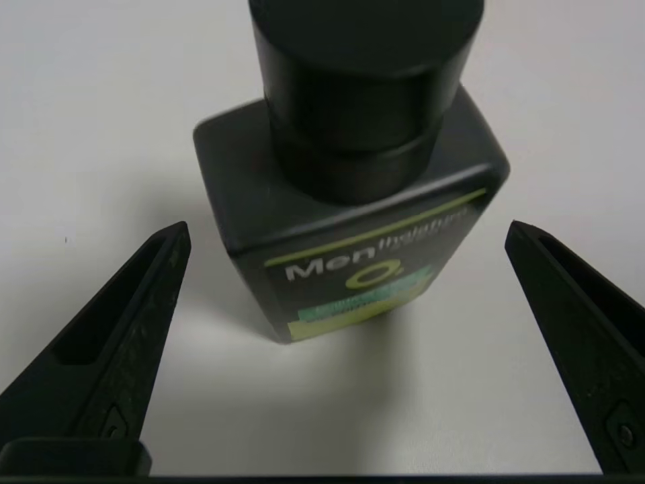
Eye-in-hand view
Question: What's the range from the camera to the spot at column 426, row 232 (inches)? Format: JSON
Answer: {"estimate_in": 3.9}

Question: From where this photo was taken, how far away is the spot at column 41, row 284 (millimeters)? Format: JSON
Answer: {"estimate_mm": 186}

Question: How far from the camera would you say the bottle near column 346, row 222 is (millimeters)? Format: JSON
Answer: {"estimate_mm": 83}

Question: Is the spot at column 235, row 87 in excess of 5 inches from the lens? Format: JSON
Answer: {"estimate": true}

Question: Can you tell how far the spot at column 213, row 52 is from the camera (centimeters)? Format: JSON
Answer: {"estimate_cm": 23.8}

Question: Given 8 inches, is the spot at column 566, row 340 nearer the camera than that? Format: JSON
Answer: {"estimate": true}

